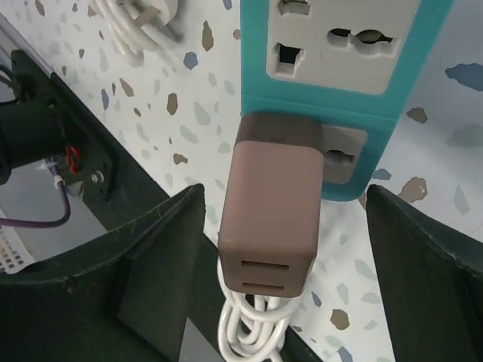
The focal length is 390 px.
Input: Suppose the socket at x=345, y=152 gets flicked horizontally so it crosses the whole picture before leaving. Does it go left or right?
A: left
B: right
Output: A
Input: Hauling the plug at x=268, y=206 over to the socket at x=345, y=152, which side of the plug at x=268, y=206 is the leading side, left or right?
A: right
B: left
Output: A
